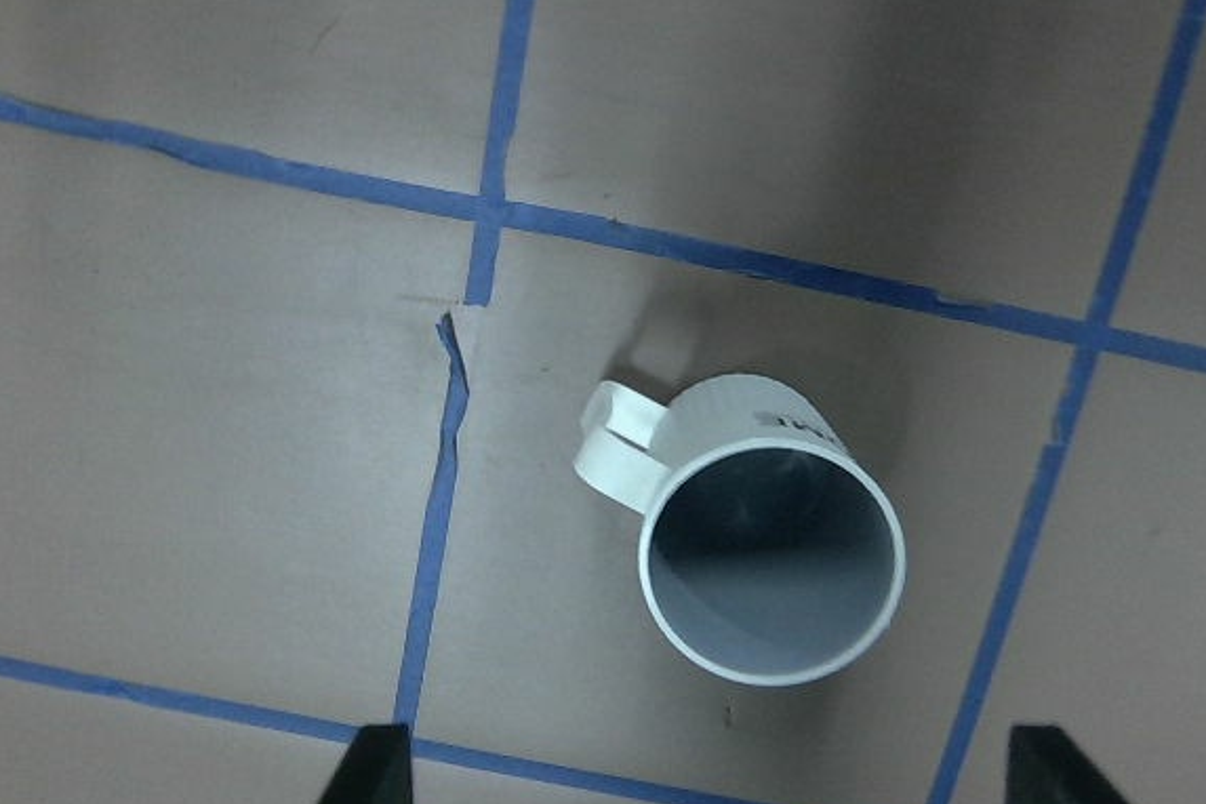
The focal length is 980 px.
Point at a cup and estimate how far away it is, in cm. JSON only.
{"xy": [773, 550], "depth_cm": 39.6}
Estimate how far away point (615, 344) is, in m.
0.387
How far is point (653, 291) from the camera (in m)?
0.382
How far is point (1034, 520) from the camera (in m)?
0.406
